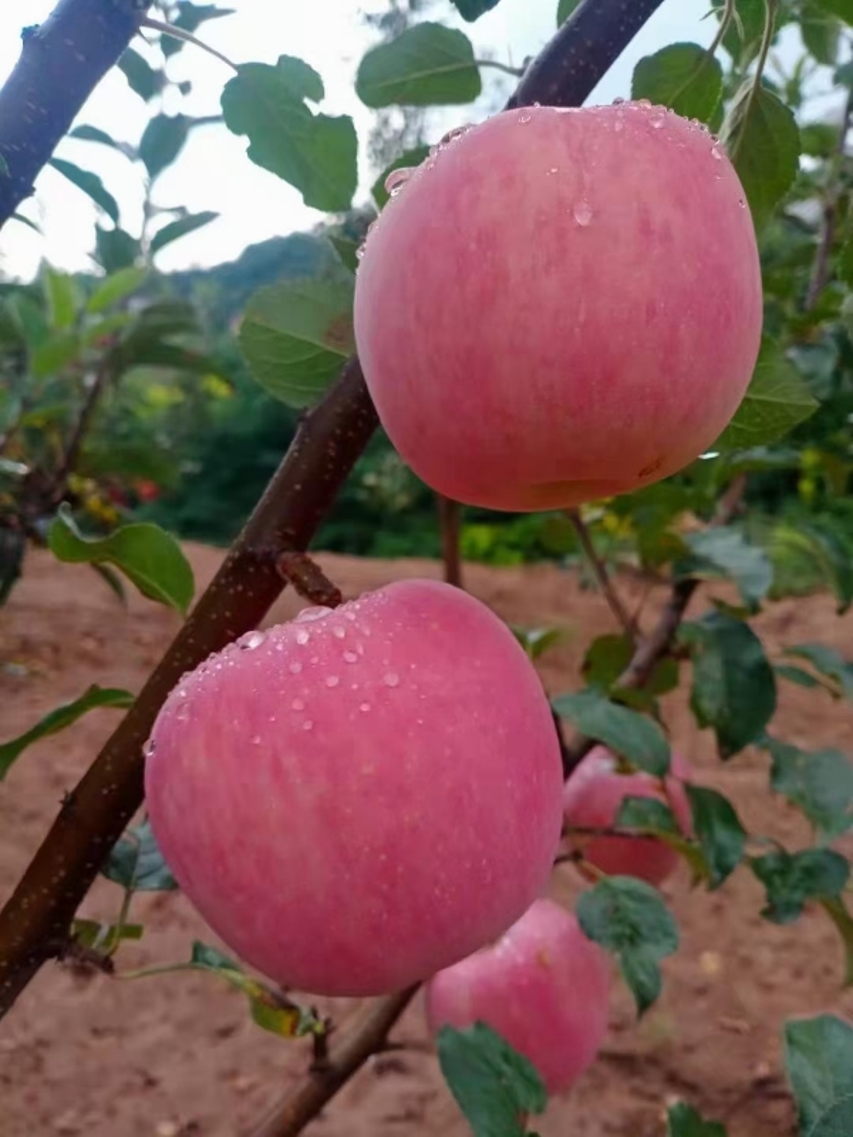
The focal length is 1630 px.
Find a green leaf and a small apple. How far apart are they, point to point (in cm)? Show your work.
Green leaf: pixel (293, 131), depth ~ 45.7 cm
Small apple: pixel (532, 994), depth ~ 63.8 cm
Gap across the image ~ 29.9 cm
Depth gap = 63.8 - 45.7 = 18.1 cm
Distance = sqrt(gap across the image**2 + depth gap**2) = sqrt(29.9**2 + 18.1**2) = 35.0 cm
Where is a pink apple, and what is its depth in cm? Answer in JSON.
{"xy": [361, 790], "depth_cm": 36.7}
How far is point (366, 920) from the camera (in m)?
0.370
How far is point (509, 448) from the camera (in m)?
0.366
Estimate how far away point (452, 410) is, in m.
0.363
